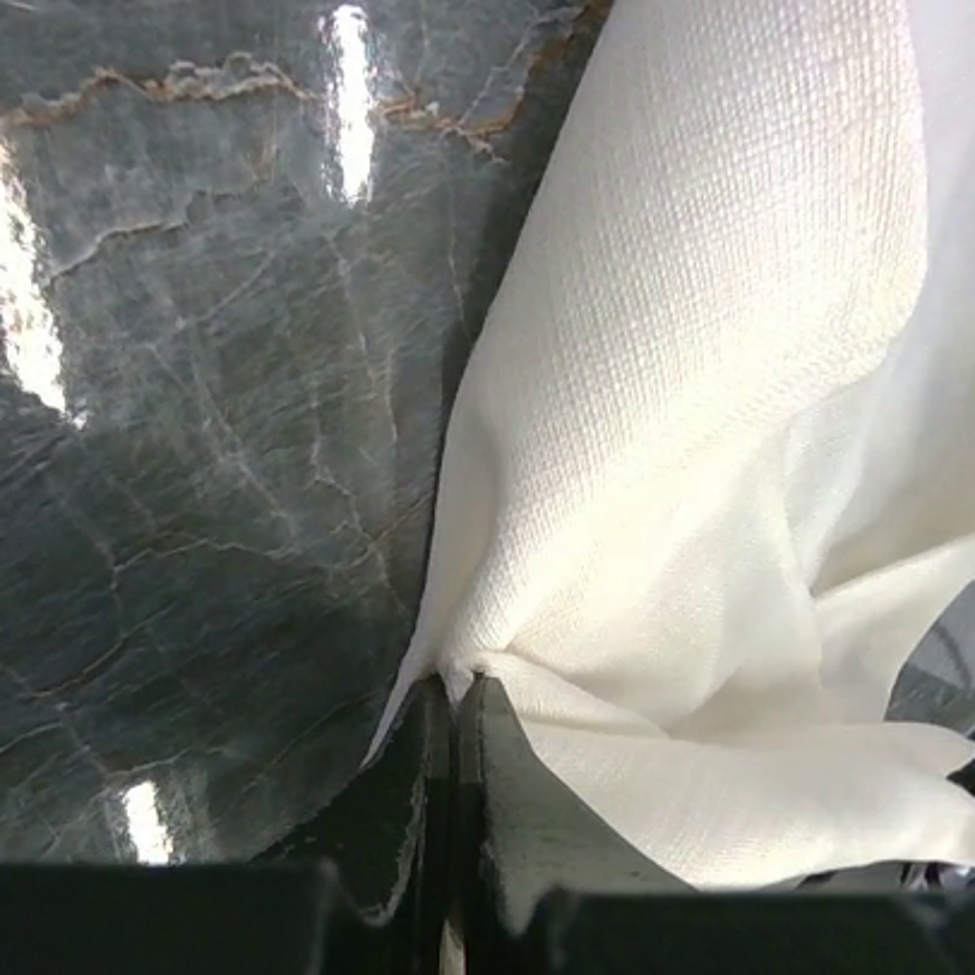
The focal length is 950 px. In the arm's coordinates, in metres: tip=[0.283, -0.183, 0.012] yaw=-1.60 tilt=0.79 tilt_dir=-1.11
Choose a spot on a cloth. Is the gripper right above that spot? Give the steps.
Cloth: pixel (772, 395)
Spot straight below the gripper: (427, 678)
Gap right in the picture ≈ 0.044 m
Gap up in the picture ≈ 0.045 m
Picture right, in the arm's axes = (cos(yaw), sin(yaw)) = (cos(-1.60), sin(-1.60)) = (-0.029, -1.000)
Picture up, in the arm's axes = (-sin(yaw), cos(yaw)) = (1.000, -0.029)
Move = gap right × picture right + gap up × picture up = 0.044 × (-0.029, -1.000) + 0.045 × (1.000, -0.029) = (0.044, -0.045) m
Goal = tip + move = (0.283, -0.183) + (0.044, -0.045) = (0.327, -0.228) m
Length of the move = √(0.044² + (-0.045)²) = 0.063 m
Lined up (within 0.02 m)? 0.063 ≥ 0.02, so no
